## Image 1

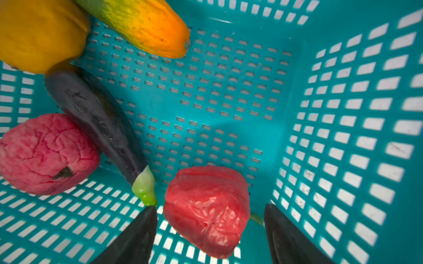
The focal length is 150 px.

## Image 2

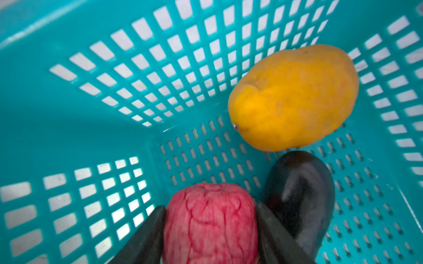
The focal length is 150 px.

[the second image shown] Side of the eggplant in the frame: right.
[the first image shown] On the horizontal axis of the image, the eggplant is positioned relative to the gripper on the left.
